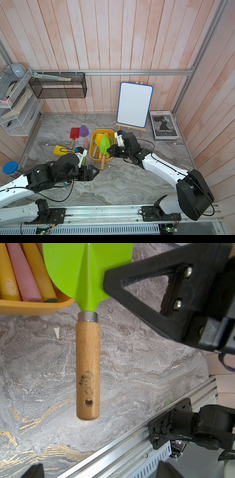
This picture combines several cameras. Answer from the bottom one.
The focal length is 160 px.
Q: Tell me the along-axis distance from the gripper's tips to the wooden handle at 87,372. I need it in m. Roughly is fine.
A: 0.06 m
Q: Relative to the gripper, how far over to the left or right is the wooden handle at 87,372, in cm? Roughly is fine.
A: Left by 1 cm
